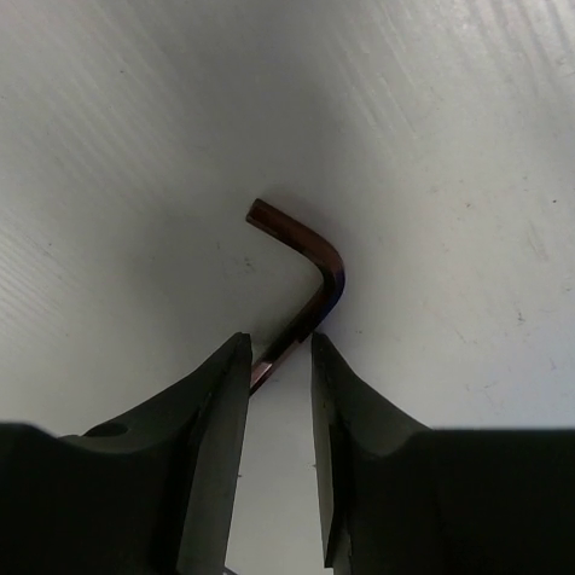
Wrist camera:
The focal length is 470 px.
From the jaws, how far left or right is the hex key @ (266, 218)? Answer in a sentence. Measured left/right from the fingertips, the hex key @ (266, 218) sits 0.2 cm left.
fingertips to the hex key @ (266, 218), forward component along the gripper's pointing direction only? Answer in a sentence. The approach depth from the fingertips to the hex key @ (266, 218) is about 0.9 cm.
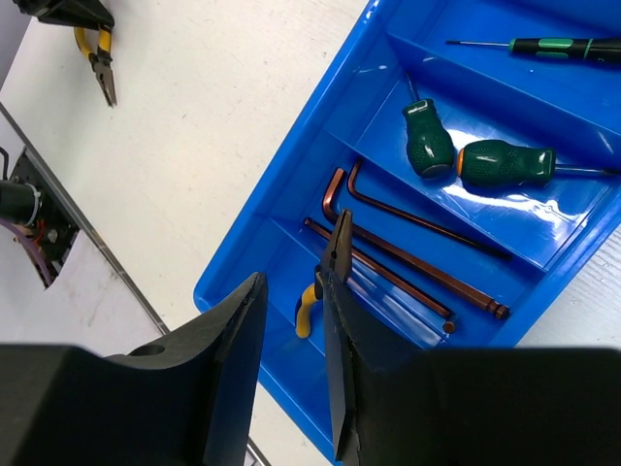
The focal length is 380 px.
From the jaws, how far left or right is the thin green-and-black screwdriver @ (604, 50)? Answer in a sentence. Measured left/right from the fingertips, the thin green-and-black screwdriver @ (604, 50) sits 19.7 cm right.
fingertips to the brown hex key @ (467, 291), forward component along the gripper's pointing direction only? Answer in a sentence. The approach depth from the fingertips to the brown hex key @ (467, 291) is about 5.0 cm.
